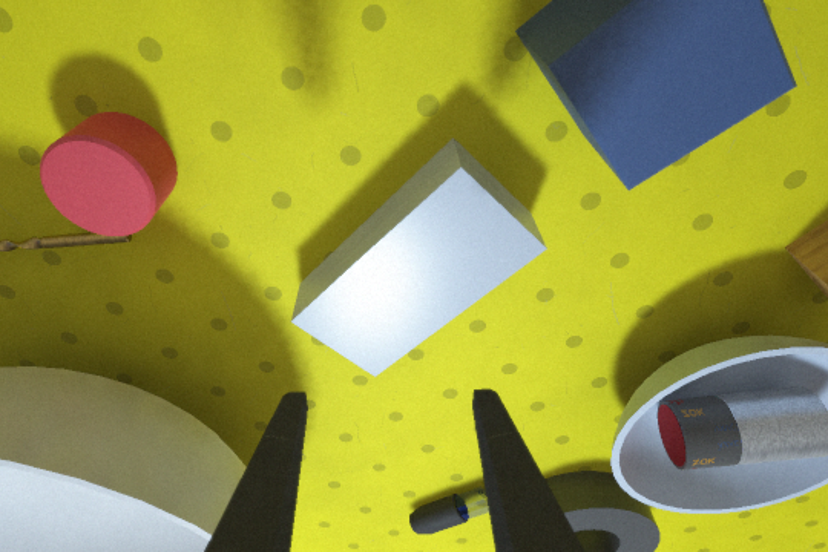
Estimate the left/right move needed to align the gripper with the drill bit at pixel 36,243. Report lengths in millimetres. Count left as positive.

119

Which one's nearer to the gripper jaws — the block at pixel 657,72 or the bowl at pixel 755,480?

block

Does the battery at pixel 745,428 lie left or right of the jaws?

right

If you want to line up with the bowl at pixel 59,443, is it a left or a right move?

left

